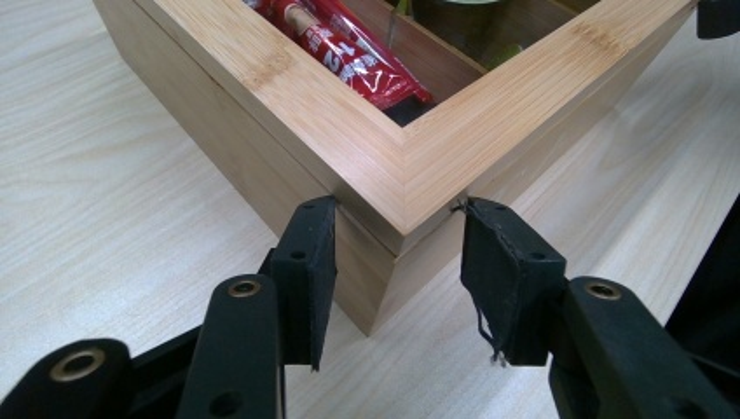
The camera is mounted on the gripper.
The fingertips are 62 mm off the tabletop.
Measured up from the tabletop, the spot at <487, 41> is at 50 mm.
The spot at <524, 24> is 61 mm above the tabletop.
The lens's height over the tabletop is 160 mm.
